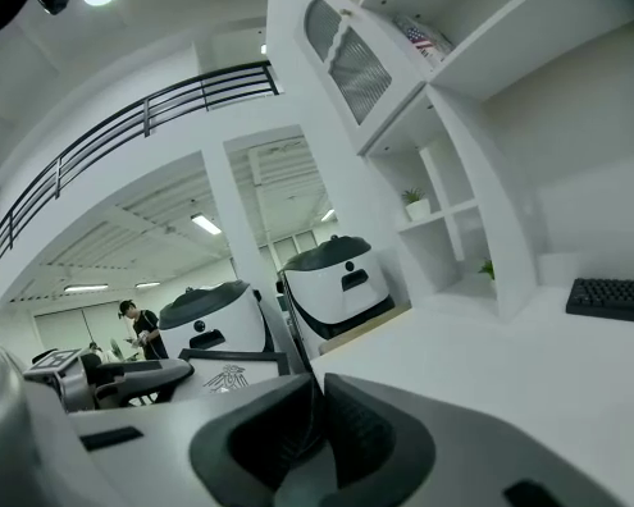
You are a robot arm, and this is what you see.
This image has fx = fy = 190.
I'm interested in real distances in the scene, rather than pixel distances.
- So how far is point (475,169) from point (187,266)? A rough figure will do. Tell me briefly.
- Around 5.1 m, point to point.
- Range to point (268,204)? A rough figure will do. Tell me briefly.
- 3.8 m, roughly.
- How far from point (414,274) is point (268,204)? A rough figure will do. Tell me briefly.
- Roughly 3.7 m in a straight line.
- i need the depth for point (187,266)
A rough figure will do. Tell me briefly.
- Looks like 4.1 m.
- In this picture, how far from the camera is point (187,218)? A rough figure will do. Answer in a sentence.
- That's 3.2 m.
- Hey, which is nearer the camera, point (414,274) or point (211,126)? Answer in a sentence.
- It looks like point (414,274) is nearer.
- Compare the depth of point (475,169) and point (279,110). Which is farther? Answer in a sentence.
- My answer is point (279,110).
